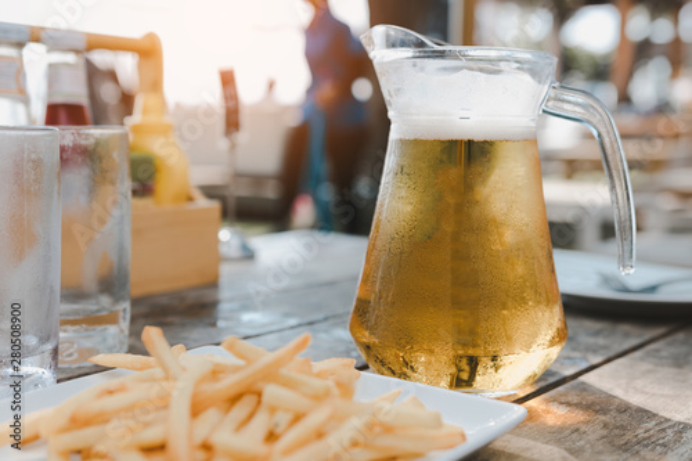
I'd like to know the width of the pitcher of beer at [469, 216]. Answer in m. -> 0.194 m
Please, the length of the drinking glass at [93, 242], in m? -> 0.156 m
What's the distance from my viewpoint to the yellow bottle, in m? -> 1.055 m
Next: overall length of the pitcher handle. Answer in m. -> 0.113 m
